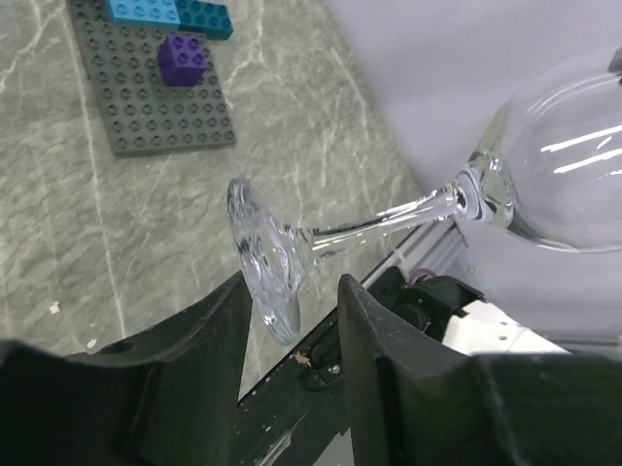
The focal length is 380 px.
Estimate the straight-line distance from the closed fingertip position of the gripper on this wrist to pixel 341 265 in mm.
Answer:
362

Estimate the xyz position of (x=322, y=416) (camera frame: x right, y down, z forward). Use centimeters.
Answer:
(1.5, 21.2, 44.1)

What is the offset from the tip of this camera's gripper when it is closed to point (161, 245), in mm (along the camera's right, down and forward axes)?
(-139, -8, 222)

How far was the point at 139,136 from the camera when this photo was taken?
35.4 cm

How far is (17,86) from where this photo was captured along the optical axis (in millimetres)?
322

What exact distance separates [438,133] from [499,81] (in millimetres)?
113

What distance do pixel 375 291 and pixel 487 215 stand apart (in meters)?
0.391

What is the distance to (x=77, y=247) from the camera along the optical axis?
0.328 metres

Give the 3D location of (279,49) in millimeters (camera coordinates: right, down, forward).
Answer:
(-41, -251, 510)

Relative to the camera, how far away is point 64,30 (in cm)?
35.2

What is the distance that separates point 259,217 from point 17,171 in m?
0.283

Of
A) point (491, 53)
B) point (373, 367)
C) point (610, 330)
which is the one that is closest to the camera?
point (373, 367)

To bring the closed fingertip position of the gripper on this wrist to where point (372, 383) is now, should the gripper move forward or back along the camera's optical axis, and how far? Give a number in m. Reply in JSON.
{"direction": "back", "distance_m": 0.081}

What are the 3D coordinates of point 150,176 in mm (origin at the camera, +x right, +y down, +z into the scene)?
(-158, -59, 376)

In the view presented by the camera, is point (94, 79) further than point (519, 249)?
No

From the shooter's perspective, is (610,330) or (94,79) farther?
(610,330)

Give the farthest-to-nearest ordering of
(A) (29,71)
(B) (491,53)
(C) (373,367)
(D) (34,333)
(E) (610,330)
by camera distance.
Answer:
(E) (610,330)
(B) (491,53)
(A) (29,71)
(D) (34,333)
(C) (373,367)

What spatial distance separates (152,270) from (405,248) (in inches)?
14.81

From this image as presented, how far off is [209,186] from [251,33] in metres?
0.221

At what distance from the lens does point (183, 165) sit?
398 mm

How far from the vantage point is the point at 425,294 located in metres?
0.399

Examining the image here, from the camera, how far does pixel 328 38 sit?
57.4cm

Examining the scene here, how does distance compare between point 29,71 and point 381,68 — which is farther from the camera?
point 381,68

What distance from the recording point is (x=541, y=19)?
0.460 m

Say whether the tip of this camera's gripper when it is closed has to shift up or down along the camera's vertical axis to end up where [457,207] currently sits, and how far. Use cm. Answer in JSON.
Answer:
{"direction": "up", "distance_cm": 2.9}

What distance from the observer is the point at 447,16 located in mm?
519

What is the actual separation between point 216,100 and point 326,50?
0.770 ft
